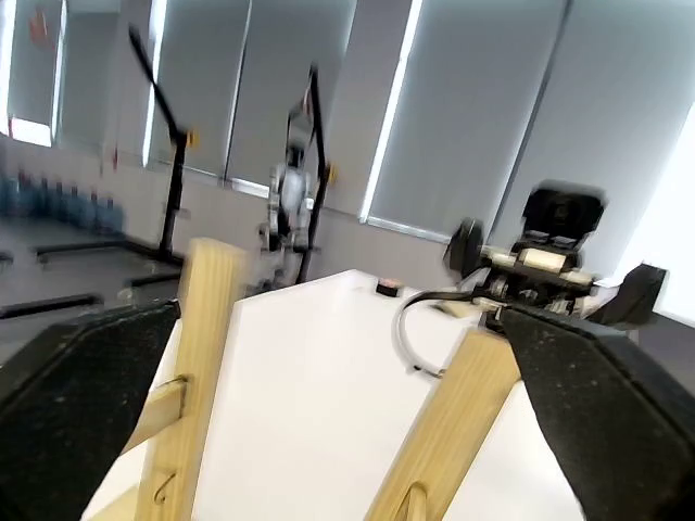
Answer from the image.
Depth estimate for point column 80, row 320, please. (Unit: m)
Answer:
0.067
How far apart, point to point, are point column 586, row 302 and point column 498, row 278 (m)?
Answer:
0.054
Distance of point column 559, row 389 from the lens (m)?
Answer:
0.071
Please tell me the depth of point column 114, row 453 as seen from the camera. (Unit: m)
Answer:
0.073
